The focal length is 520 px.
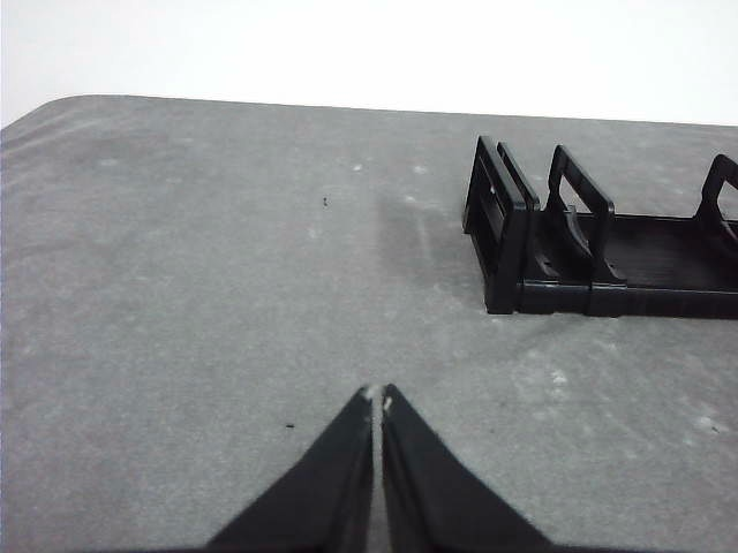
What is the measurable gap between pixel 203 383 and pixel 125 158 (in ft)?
1.09

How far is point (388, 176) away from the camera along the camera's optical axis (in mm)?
519

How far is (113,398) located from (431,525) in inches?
9.56

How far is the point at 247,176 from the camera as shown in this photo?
0.50 metres

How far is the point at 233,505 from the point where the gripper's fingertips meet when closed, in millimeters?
134

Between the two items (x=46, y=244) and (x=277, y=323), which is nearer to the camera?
(x=277, y=323)

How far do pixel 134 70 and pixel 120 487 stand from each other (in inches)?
23.84

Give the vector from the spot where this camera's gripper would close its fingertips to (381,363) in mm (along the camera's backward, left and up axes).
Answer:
(-174, -1, -19)

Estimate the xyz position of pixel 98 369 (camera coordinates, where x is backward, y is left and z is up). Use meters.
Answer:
(-0.282, 0.149, -0.049)

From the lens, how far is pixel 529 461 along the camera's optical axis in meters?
0.25

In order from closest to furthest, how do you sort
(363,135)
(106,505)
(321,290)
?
(106,505), (321,290), (363,135)

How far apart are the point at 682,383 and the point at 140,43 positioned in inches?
27.00

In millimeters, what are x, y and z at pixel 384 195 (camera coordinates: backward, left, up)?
(-483, -6, 76)

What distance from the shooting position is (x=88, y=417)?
256 millimetres

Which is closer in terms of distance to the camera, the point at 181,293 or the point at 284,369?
the point at 284,369

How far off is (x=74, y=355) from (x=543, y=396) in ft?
0.84

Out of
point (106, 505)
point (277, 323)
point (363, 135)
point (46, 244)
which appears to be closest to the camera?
point (106, 505)

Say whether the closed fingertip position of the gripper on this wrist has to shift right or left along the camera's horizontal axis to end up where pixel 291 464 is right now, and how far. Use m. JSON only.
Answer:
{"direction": "left", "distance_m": 0.041}

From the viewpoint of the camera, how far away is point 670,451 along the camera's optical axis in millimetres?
259

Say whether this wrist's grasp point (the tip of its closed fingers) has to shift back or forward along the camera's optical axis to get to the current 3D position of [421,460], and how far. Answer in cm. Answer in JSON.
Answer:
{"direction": "back", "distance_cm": 3.6}

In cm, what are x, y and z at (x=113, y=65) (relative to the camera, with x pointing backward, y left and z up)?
(-66.9, 33.6, 27.1)

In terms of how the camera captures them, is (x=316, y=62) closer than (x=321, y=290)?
No

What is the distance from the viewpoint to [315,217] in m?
0.44

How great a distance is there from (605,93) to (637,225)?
351 millimetres

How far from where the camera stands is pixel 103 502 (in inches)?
8.63

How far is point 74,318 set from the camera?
0.32 m

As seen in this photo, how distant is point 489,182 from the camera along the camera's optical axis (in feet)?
1.23
